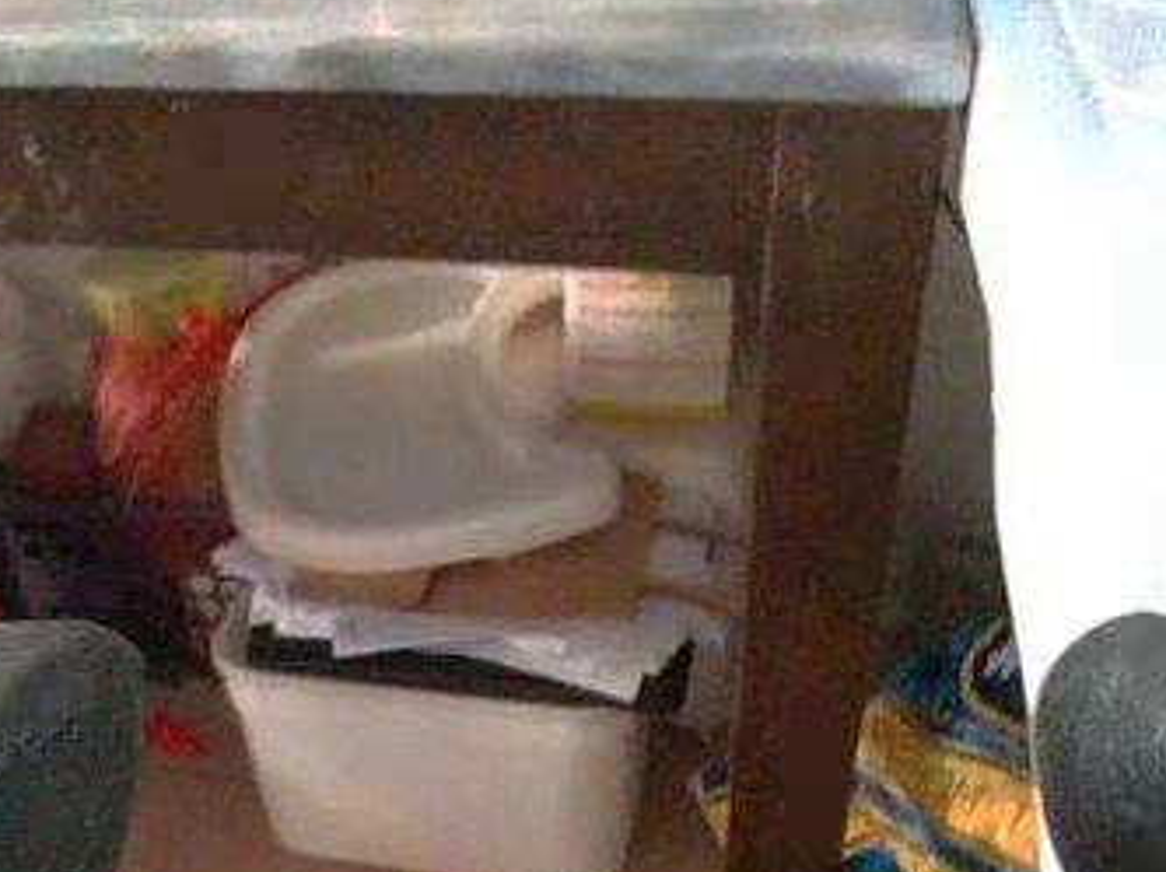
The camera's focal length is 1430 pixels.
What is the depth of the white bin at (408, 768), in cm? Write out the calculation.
Real size: about 29.8 cm
Endpoints: (244, 727), (631, 825)
Size in pixels = sqrt((631 - 244)^2 + (825 - 727)^2) = 399 px
Distance = focal length * real size / size in pixels = 1430 * 29.8 / 399 = 106.8 cm
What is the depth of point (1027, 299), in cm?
31.8
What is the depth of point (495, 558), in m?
1.031
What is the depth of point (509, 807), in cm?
106.0
